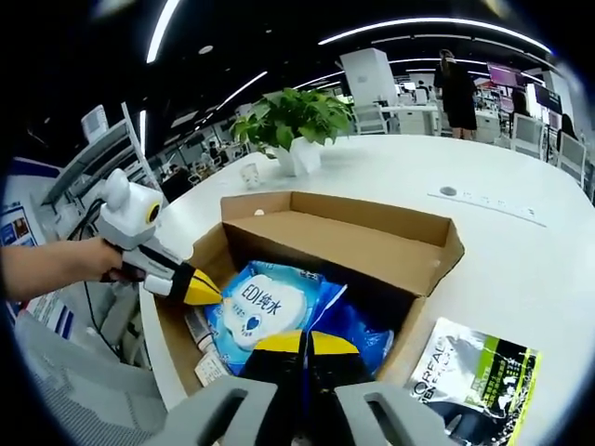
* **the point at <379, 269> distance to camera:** 0.14m
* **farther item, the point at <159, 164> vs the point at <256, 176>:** The point at <159, 164>
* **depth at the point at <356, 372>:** 0.06m
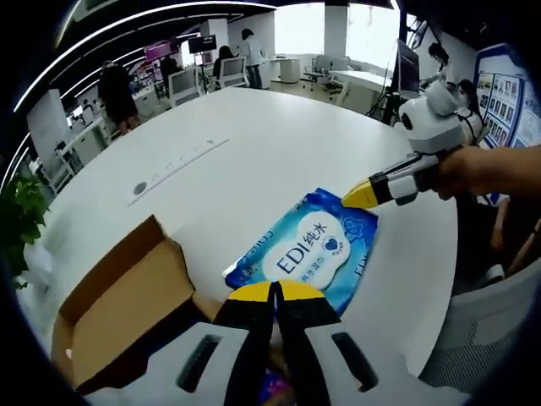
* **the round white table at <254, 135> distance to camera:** 0.43m
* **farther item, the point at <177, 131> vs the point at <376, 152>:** The point at <177, 131>
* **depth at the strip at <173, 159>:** 0.38m
